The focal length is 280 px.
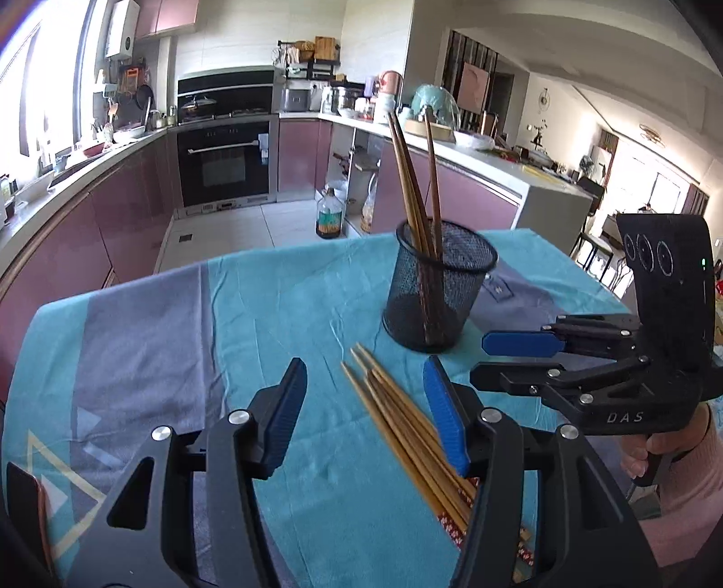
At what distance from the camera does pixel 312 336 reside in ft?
0.82

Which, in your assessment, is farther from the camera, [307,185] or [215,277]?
[307,185]

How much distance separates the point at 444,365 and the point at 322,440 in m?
0.13

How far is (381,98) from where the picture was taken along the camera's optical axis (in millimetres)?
1477

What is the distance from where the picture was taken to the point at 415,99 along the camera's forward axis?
1413mm

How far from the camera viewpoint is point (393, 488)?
0.15m

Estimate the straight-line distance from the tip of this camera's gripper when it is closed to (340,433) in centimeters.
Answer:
8.7

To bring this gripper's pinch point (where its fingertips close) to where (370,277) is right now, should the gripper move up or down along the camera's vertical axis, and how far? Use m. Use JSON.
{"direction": "up", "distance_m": 0.052}

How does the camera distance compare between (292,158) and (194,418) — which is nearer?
(194,418)

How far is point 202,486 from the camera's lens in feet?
0.41

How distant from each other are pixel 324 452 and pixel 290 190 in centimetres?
240.6

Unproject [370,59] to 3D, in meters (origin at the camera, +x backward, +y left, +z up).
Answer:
(-1.607, -0.049, 1.810)

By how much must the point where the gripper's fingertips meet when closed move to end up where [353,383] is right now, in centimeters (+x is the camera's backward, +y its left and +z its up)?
(-8.8, 0.9, -4.0)

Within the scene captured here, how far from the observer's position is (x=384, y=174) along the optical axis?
4.371 feet

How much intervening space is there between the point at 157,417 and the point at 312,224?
6.445 feet

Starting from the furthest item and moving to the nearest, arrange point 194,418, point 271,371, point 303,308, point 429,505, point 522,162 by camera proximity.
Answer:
point 522,162 > point 303,308 > point 271,371 > point 194,418 > point 429,505

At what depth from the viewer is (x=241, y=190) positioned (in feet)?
6.76

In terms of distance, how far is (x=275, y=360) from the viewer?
22.5 cm

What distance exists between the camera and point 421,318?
22.3cm

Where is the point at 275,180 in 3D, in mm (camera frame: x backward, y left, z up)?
(-2144, 752, 949)

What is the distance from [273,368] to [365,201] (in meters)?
1.64

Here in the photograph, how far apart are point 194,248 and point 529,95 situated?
5.08 meters

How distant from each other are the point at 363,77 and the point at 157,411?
95.94 inches

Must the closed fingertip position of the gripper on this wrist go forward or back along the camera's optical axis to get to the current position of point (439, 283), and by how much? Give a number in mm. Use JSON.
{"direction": "forward", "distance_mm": 69}

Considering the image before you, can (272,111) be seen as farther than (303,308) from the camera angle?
Yes

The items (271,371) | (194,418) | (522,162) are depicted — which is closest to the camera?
(194,418)

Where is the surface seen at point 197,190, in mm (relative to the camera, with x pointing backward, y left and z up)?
(-1865, 1362, 828)
